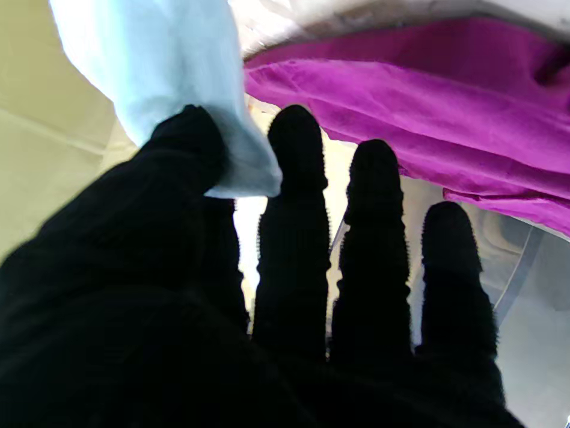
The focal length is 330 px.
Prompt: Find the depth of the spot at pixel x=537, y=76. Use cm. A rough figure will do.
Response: 11 centimetres

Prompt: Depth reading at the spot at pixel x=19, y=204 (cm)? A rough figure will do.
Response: 23 centimetres

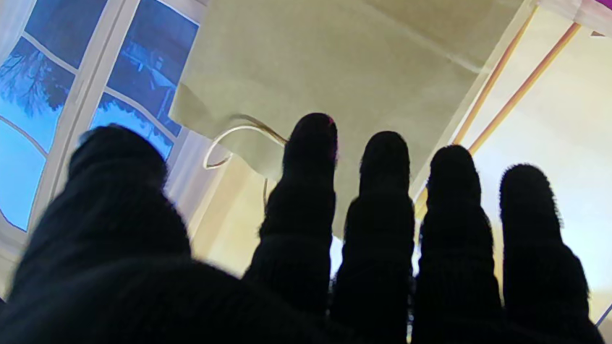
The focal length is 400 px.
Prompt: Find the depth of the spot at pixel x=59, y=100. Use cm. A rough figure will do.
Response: 98 centimetres

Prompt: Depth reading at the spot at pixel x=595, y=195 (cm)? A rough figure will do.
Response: 55 centimetres

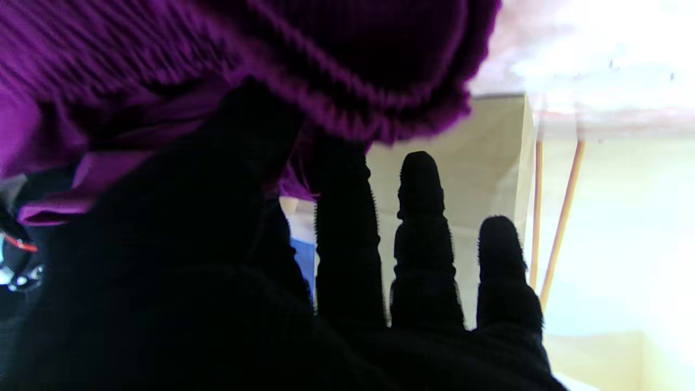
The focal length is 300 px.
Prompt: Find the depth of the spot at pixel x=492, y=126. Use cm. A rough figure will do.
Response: 24 centimetres

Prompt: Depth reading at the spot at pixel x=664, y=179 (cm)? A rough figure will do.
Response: 47 centimetres

